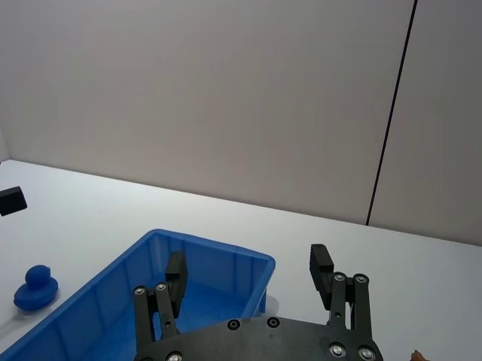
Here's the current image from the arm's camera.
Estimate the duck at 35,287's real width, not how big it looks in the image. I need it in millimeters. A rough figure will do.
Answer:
approx. 41mm
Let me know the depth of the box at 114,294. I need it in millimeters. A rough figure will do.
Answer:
approx. 342mm
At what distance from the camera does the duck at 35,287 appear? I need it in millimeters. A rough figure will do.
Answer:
approx. 368mm
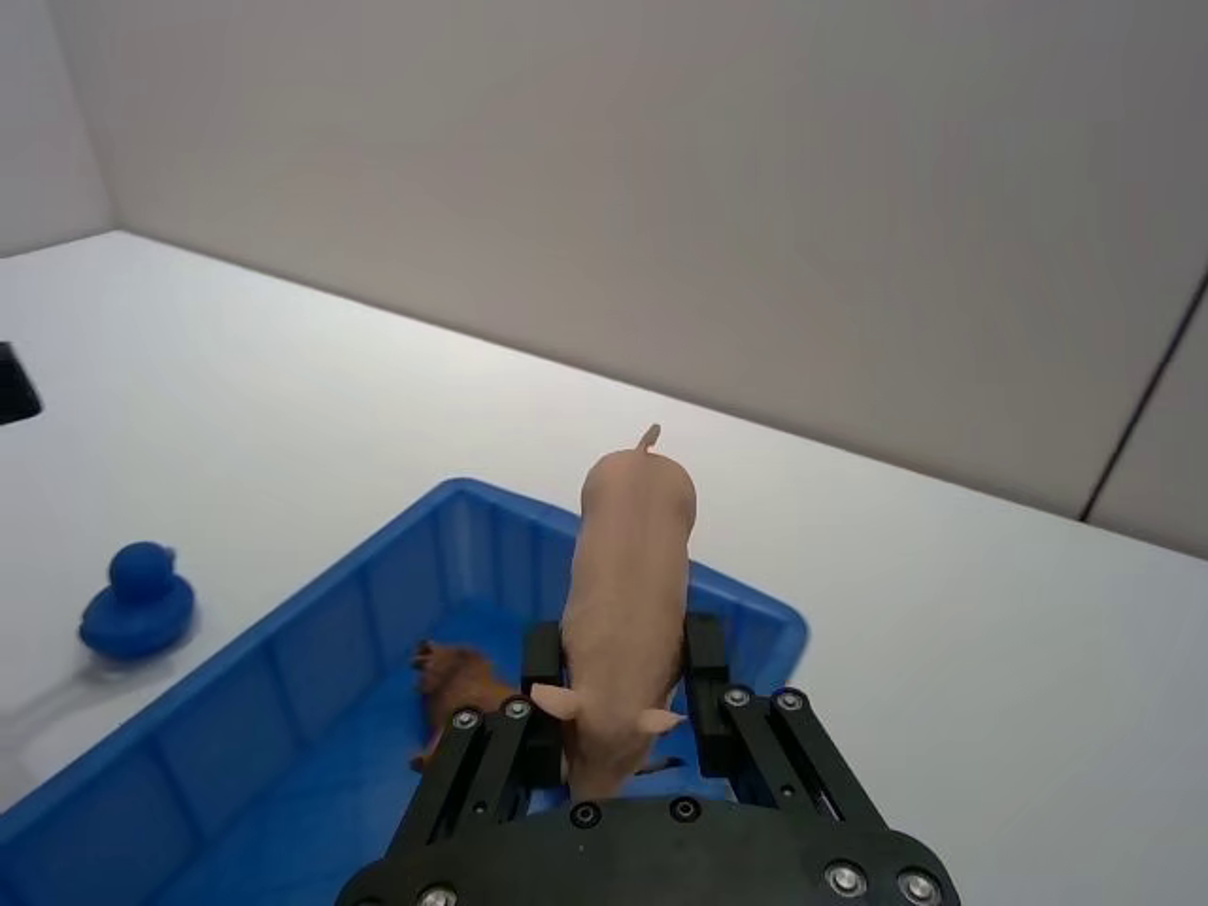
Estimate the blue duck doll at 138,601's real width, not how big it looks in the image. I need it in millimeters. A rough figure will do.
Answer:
approx. 43mm
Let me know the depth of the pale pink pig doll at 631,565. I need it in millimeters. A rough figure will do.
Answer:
approx. 168mm
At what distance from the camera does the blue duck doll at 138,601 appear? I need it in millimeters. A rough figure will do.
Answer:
approx. 342mm
